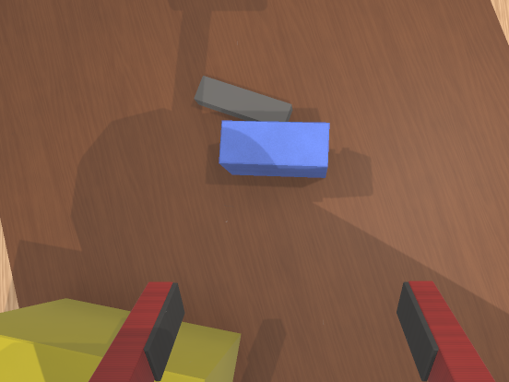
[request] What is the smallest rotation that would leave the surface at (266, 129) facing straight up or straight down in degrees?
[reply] 0 degrees.
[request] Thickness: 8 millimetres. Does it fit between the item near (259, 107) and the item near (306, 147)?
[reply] No.
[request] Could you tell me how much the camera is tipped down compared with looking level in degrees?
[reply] 76 degrees.
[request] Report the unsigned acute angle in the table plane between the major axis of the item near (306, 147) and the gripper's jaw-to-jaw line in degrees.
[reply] 3 degrees.
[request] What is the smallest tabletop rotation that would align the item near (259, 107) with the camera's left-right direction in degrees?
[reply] 21 degrees.
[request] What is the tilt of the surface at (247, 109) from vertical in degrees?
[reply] 90 degrees.
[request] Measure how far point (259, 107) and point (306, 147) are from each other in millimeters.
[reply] 62 millimetres.
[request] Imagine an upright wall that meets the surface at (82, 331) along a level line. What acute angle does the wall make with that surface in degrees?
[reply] 0 degrees.
